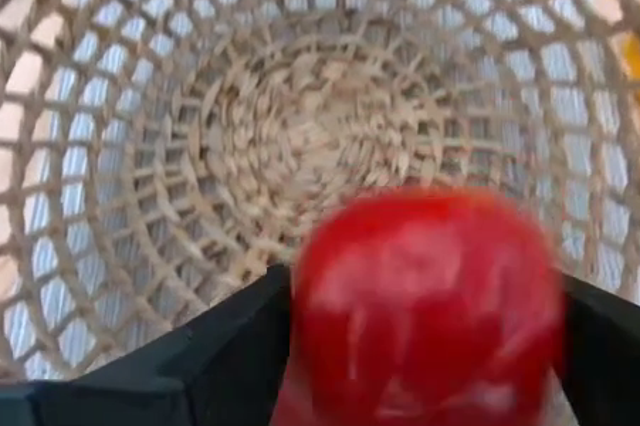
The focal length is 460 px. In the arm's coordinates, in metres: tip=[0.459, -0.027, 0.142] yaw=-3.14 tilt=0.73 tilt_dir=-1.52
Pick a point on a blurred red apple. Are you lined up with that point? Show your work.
Blurred red apple: at (422, 318)
Spot straight below the gripper: (421, 283)
Error right in the picture ≈ -0.002 m
Error up in the picture ≈ -0.012 m
Picture right, in the arm's axes = (cos(yaw), sin(yaw)) = (cos(-3.14), sin(-3.14)) = (-1.000, -0.002)
Picture up, in the arm's axes = (-sin(yaw), cos(yaw)) = (0.002, -1.000)
Move = error right × picture right + error up × picture up = -0.002 × (-1.000, -0.002) + (-0.012) × (0.002, -1.000) = (0.002, 0.012) m
New position = tip + move = (0.459, -0.027) + (0.002, 0.012) = (0.461, -0.015) m
Length of the move = √(0.002² + 0.012²) = 0.012 m
Lined up (within 0.02 m)? 0.012 < 0.02, so yes
